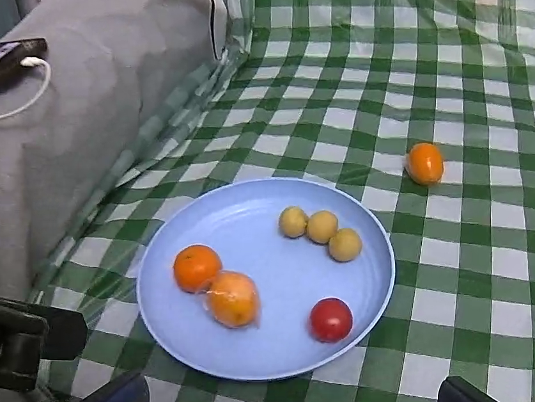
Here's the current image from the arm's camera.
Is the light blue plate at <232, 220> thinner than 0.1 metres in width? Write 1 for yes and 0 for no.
0
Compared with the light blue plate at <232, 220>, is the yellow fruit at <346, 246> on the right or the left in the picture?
Right.
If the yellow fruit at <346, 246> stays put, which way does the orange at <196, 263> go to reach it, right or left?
Right.
